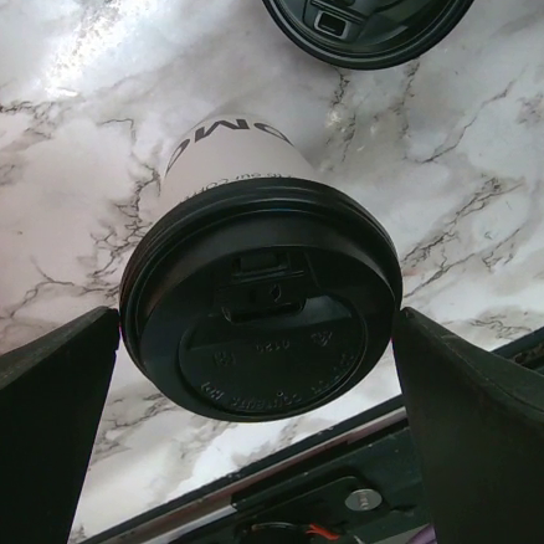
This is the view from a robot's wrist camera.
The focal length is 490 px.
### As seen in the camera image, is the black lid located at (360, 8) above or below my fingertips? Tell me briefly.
The black lid located at (360, 8) appears above the fingertips in the camera image.

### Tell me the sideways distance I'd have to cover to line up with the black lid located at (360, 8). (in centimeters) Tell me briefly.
Maybe 4.3 cm to the right.

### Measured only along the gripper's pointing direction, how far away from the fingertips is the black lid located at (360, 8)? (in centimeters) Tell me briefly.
12.6 cm forward.

